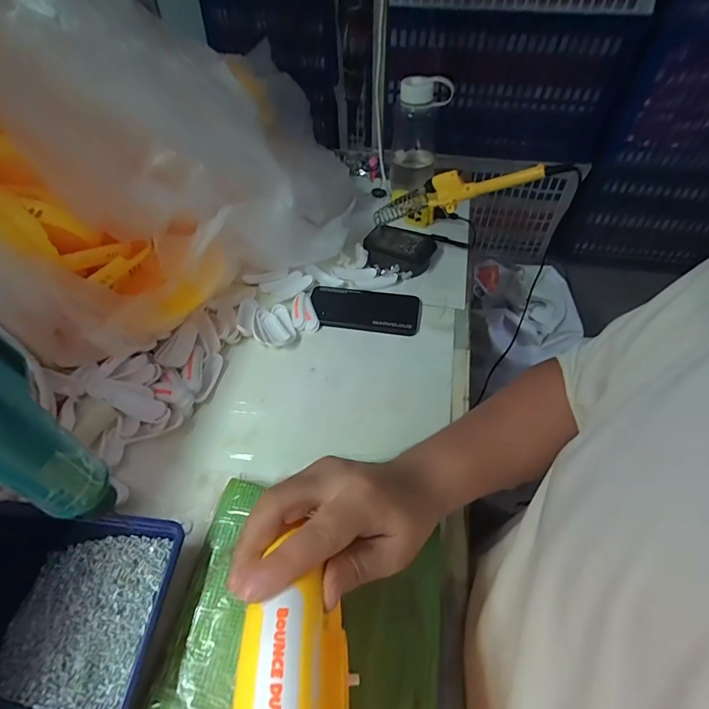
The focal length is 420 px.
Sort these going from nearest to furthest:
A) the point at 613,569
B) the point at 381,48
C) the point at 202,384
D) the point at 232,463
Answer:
the point at 613,569
the point at 232,463
the point at 202,384
the point at 381,48

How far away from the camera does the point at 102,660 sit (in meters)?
0.32

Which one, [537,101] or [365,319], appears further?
[537,101]

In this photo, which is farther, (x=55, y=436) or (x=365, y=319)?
(x=365, y=319)

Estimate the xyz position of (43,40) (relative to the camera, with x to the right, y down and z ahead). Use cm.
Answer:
(-26.1, -26.4, 35.2)

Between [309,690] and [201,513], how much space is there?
278 mm

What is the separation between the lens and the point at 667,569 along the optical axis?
19.4 cm

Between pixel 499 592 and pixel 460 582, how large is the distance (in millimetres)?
70

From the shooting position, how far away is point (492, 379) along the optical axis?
2.988 ft

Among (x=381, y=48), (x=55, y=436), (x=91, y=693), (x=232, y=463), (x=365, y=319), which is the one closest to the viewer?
(x=55, y=436)

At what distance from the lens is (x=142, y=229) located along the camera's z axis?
1.735 feet

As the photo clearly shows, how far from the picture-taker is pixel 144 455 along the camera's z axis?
471 millimetres

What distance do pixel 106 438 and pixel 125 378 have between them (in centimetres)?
7.2

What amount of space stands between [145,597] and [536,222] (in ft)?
5.21

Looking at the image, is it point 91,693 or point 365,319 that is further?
point 365,319

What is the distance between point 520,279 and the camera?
100.4cm

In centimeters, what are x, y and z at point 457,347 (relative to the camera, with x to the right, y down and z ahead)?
(13.8, -0.9, 56.0)

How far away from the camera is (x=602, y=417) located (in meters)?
0.28

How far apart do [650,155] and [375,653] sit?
5.156 feet

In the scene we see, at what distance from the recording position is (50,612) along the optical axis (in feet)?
1.15

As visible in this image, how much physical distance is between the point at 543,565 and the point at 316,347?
0.36 metres

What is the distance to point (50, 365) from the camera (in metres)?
0.50

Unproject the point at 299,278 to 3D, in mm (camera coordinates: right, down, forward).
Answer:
(-84, -116, 642)
